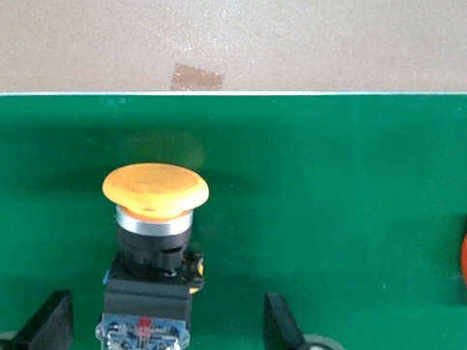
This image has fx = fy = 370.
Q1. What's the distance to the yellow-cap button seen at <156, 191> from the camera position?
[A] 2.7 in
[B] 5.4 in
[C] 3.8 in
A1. [B]

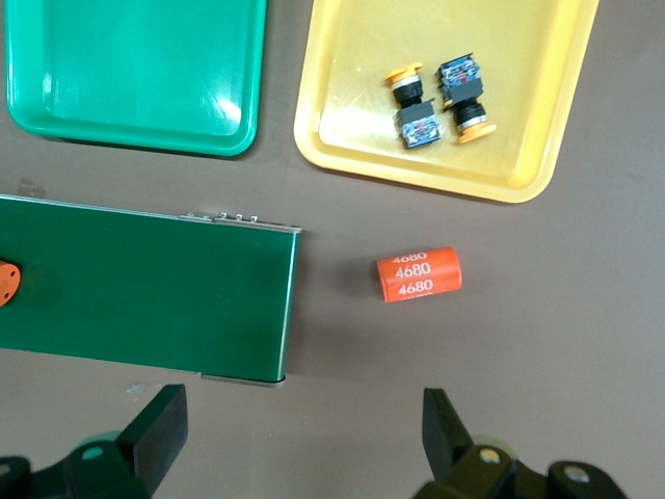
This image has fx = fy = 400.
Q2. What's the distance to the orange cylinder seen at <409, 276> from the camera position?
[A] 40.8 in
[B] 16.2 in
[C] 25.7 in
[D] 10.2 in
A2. [B]

